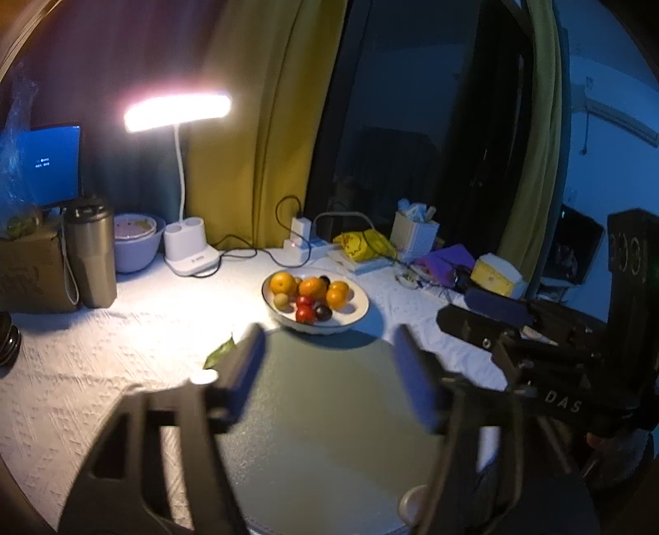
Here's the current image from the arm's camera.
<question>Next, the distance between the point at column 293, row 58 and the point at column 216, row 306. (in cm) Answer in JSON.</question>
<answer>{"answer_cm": 47.9}</answer>
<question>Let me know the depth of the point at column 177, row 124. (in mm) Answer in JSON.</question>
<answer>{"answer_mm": 273}</answer>
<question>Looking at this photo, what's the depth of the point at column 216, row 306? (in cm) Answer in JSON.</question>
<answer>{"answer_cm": 37.4}</answer>
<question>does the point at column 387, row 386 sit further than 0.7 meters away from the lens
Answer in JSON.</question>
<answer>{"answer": false}</answer>
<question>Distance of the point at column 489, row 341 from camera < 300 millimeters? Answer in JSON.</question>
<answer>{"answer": true}</answer>
